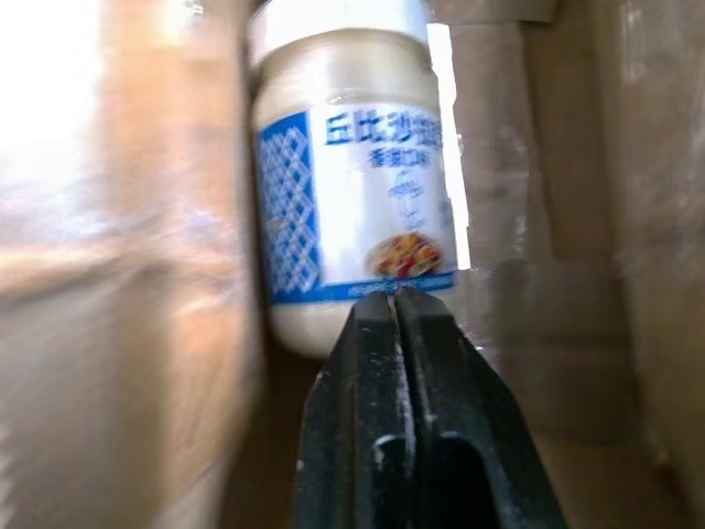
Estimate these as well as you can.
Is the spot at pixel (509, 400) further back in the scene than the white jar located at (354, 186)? Nope
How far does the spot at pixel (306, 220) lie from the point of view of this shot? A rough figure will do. About 11 cm
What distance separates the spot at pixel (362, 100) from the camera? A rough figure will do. About 11 cm
